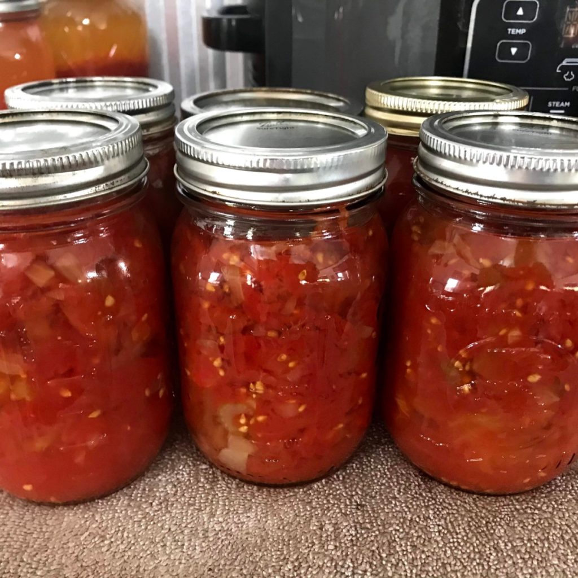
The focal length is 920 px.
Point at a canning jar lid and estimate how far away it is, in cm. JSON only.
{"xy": [280, 157], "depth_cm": 31.5}
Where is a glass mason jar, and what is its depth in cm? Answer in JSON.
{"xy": [279, 288], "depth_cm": 33.4}
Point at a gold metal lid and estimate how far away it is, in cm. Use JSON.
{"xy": [434, 99], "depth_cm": 38.6}
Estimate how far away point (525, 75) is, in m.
0.42
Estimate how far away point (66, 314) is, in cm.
33.0
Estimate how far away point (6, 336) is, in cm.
32.7
